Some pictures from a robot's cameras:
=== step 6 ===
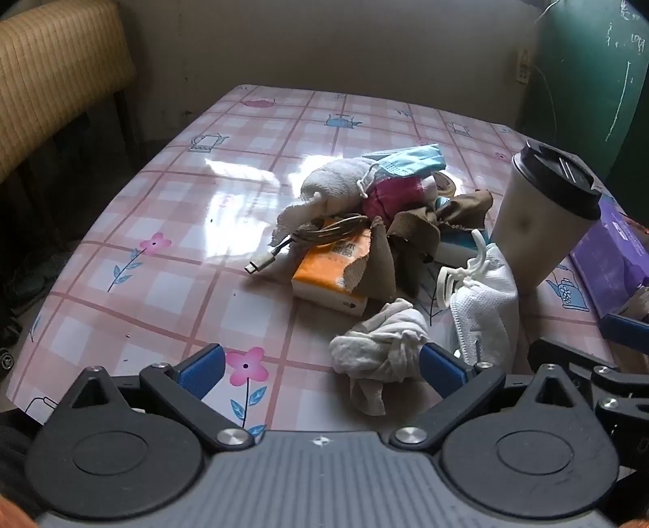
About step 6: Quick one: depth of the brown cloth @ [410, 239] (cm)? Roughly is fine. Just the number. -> 22
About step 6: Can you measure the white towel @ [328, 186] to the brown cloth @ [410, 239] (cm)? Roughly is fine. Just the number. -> 7
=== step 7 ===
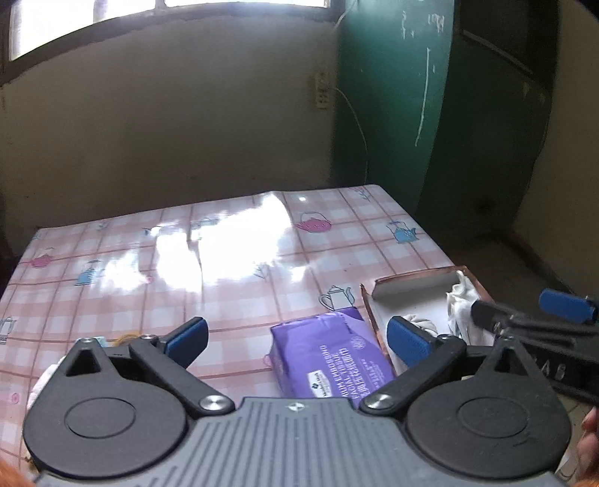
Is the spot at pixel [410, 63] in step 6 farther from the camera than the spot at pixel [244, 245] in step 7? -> Yes.
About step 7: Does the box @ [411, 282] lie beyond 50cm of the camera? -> No.
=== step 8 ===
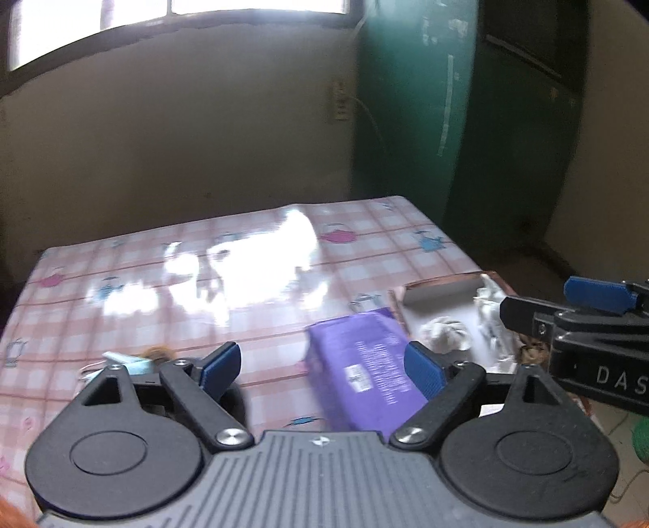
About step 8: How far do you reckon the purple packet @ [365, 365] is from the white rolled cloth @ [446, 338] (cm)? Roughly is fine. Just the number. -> 12
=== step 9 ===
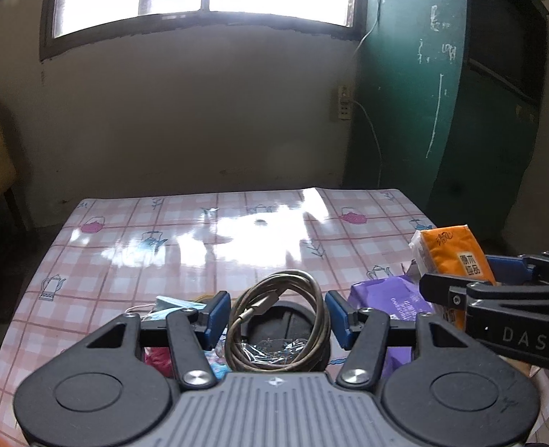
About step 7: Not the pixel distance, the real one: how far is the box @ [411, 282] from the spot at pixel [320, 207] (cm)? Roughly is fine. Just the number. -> 25
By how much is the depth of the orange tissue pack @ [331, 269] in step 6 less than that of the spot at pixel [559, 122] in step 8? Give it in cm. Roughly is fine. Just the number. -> 54
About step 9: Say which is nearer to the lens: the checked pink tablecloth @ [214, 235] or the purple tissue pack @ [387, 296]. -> purple tissue pack
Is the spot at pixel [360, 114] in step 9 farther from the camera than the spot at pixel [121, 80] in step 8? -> Yes.
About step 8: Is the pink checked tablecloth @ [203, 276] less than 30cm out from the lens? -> No.
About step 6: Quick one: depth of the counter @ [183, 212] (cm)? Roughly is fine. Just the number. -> 30
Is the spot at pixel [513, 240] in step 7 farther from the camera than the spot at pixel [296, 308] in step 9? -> Yes.
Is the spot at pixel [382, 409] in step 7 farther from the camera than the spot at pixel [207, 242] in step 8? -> No.
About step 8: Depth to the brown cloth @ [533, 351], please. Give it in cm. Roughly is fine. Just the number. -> 31
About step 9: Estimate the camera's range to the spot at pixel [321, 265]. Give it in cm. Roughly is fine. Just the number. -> 45
